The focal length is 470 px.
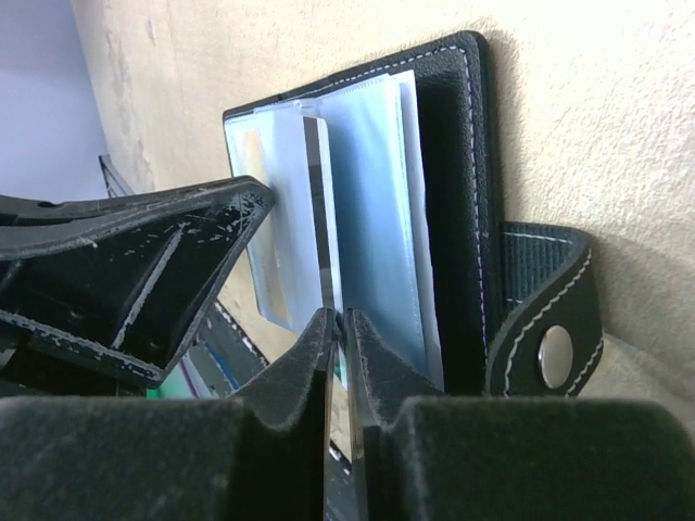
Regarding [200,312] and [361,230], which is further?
[200,312]

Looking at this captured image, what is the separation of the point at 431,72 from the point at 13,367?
0.159 metres

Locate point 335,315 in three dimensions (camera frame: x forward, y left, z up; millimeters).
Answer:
(136, 4, -16)

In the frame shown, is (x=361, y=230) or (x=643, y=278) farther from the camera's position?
(x=361, y=230)

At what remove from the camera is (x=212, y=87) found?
24.0 centimetres

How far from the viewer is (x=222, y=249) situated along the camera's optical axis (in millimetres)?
179

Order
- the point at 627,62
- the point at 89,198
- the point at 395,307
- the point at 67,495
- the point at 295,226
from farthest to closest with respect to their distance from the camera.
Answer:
1. the point at 89,198
2. the point at 295,226
3. the point at 395,307
4. the point at 627,62
5. the point at 67,495

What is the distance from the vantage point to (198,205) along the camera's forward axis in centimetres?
16.9

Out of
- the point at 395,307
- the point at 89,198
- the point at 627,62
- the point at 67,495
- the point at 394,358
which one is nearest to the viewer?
the point at 67,495

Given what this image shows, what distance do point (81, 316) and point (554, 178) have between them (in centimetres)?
15.6

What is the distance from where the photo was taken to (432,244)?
0.116 meters

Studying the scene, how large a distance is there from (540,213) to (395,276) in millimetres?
41

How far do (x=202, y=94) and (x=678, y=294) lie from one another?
24.1 centimetres

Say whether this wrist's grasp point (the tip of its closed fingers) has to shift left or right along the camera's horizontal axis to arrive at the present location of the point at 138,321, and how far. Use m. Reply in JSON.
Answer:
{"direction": "left", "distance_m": 0.075}

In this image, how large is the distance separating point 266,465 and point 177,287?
150mm

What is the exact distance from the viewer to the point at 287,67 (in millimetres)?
171

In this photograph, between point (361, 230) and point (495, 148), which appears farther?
point (361, 230)

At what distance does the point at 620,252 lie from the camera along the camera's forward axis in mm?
88

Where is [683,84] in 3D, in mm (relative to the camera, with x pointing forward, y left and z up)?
(73, -52, 27)

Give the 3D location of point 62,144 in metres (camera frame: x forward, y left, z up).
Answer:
(0.635, 0.387, 0.157)

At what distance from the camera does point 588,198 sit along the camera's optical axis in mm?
90

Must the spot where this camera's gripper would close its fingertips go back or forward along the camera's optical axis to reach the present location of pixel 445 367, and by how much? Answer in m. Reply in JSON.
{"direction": "back", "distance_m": 0.026}

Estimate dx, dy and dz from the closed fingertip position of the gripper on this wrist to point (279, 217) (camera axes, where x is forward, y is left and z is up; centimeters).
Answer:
(3.4, 2.4, 3.4)

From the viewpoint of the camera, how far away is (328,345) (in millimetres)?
108

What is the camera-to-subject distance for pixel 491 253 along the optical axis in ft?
0.344

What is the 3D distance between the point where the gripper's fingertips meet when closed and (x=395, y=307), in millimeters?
26

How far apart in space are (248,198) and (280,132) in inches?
1.12
